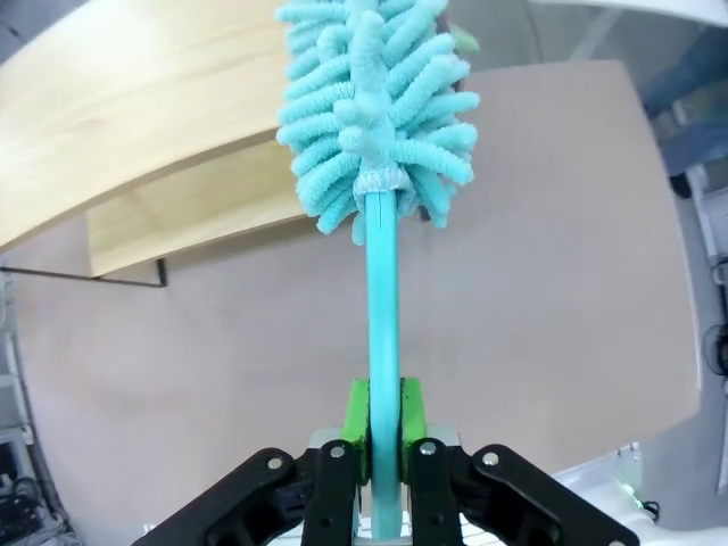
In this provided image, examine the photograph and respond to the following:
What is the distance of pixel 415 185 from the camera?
0.457 ft

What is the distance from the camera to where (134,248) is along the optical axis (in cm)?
41.0

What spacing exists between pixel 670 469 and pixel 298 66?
6.439 ft

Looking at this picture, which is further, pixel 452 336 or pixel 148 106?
pixel 452 336

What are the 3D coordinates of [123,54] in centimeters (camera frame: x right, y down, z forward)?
(-17.1, -16.3, 22.5)

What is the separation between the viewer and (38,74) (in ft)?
0.78

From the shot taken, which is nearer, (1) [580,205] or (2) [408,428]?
(2) [408,428]

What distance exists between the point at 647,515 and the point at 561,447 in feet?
0.73

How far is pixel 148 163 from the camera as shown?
0.21 m

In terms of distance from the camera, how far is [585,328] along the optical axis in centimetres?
51.2

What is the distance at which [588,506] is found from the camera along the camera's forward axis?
0.08 m

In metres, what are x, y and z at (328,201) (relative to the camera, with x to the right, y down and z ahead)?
(-0.012, -0.028, 0.142)

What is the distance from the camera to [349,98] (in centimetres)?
12.9

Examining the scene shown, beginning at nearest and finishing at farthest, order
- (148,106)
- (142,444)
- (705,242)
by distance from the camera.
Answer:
(148,106) < (142,444) < (705,242)

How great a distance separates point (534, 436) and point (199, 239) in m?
0.50

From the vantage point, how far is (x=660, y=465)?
127.4cm

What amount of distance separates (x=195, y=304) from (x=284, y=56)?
442 millimetres

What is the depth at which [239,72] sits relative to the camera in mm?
212

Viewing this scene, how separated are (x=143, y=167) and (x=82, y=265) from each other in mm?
518

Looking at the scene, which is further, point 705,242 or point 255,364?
point 705,242

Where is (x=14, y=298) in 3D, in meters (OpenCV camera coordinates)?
(-0.699, 0.033, 0.609)

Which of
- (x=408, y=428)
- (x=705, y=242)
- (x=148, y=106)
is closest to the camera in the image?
(x=408, y=428)

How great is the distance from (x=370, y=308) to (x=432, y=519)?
6.6cm
